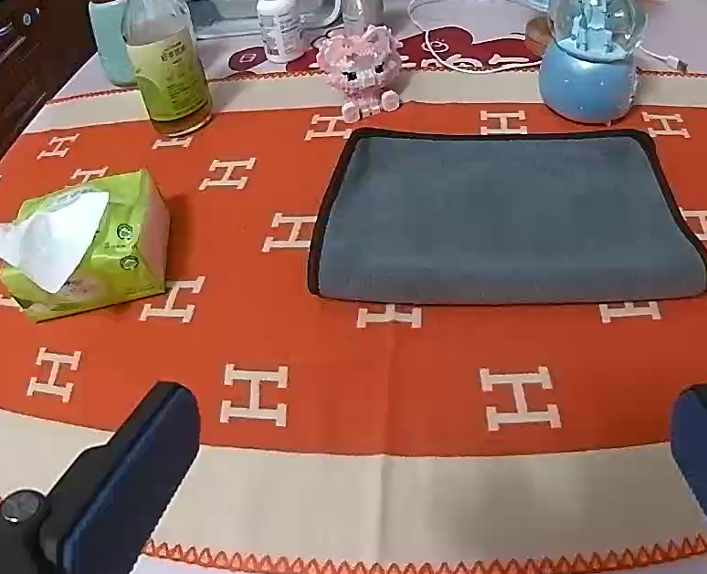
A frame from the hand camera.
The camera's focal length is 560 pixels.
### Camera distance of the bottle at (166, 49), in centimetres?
50 cm

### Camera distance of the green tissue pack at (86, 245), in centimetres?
39 cm

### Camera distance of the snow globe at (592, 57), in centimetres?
46 cm

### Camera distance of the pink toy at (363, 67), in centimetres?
52 cm

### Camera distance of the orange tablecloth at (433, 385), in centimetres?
36 cm

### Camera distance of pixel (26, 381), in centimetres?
40 cm

